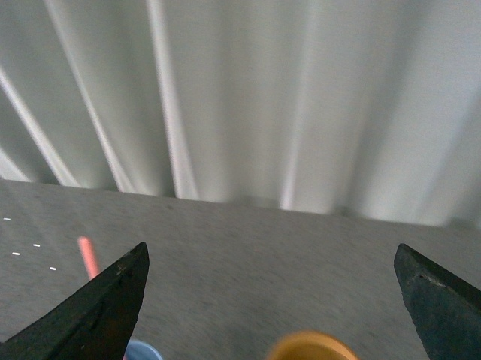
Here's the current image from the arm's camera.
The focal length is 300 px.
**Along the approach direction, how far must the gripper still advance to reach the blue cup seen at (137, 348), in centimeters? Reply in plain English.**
Along the tool axis, the blue cup seen at (137, 348) sits beyond the tool tip by 8.7 cm.

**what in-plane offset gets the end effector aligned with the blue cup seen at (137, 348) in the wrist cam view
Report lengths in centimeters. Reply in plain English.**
To center the blue cup seen at (137, 348) on the tool axis, the gripper moves 10.4 cm to the left and 20.3 cm down.

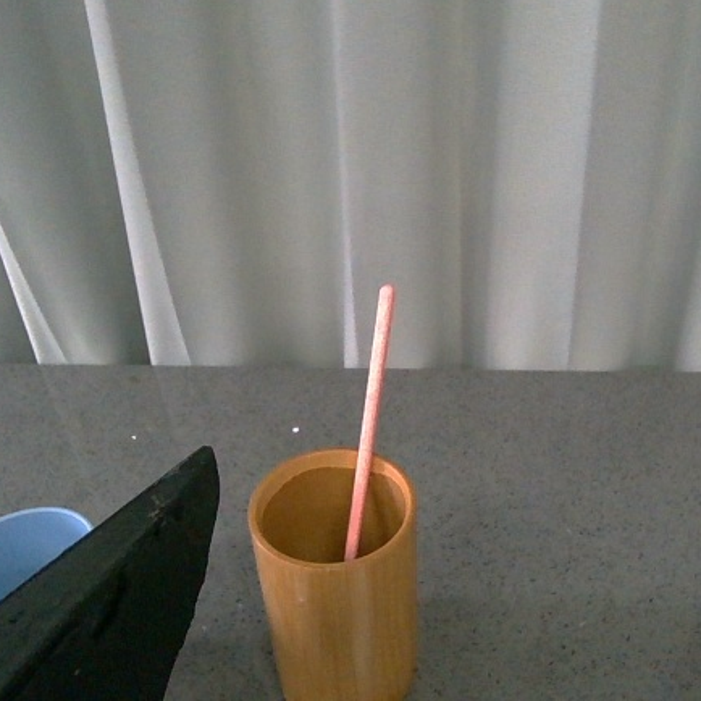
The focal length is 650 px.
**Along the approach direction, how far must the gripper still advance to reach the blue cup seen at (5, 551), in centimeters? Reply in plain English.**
Along the tool axis, the blue cup seen at (5, 551) sits beyond the tool tip by 15.8 cm.

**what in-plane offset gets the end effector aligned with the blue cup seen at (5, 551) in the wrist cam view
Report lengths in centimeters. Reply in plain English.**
To center the blue cup seen at (5, 551) on the tool axis, the gripper moves 23.0 cm to the left and 20.9 cm down.

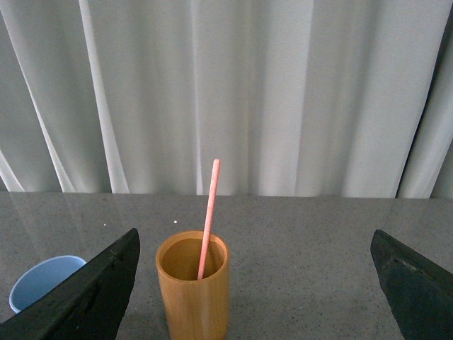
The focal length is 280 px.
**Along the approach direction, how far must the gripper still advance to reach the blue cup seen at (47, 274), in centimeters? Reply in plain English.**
Along the tool axis, the blue cup seen at (47, 274) sits beyond the tool tip by 15.8 cm.

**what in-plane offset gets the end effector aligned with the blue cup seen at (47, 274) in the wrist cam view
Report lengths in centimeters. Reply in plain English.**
To center the blue cup seen at (47, 274) on the tool axis, the gripper moves 22.8 cm to the left and 20.9 cm down.

